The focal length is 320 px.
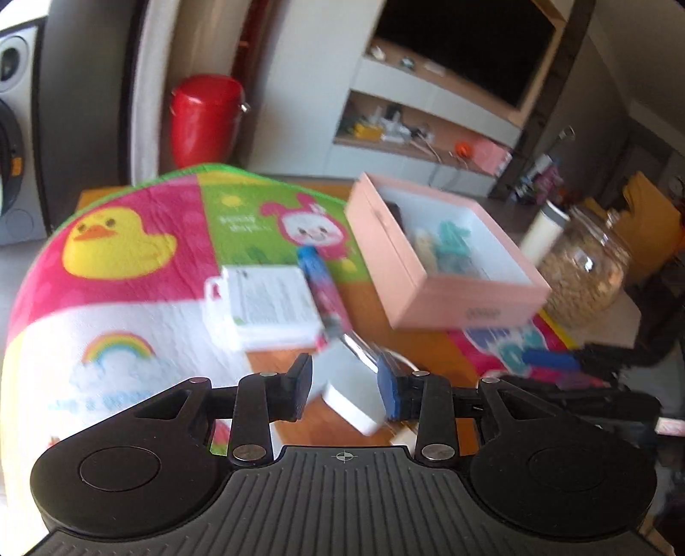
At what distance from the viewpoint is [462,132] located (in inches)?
93.25

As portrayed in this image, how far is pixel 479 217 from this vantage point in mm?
450

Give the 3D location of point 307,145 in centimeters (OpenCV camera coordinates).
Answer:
(-19.5, -75.0, 163.4)

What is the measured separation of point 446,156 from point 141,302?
250.0cm

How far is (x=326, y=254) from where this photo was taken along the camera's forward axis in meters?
0.349

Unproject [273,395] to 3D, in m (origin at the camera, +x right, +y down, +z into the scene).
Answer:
(-0.021, 0.035, 0.093)

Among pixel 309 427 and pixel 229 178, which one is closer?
pixel 309 427

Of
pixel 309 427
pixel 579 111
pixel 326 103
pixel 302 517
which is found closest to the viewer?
pixel 302 517

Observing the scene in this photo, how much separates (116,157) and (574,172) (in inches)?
189.74

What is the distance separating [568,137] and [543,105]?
932 millimetres

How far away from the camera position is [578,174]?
3.452m

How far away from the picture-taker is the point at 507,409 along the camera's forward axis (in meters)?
0.079

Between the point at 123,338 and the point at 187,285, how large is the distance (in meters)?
0.079

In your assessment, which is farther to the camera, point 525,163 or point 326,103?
point 525,163

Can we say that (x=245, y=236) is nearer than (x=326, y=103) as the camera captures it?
Yes

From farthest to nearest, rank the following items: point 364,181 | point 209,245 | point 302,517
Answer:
point 364,181
point 209,245
point 302,517

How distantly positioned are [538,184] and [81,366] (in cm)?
416.0

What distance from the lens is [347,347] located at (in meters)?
0.237

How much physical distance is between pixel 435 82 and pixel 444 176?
2.512ft

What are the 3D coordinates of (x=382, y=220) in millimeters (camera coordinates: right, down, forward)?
(40, -65, 326)

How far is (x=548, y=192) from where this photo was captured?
340.2 cm

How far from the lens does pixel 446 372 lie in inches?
10.72

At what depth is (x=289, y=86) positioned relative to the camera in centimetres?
135.0
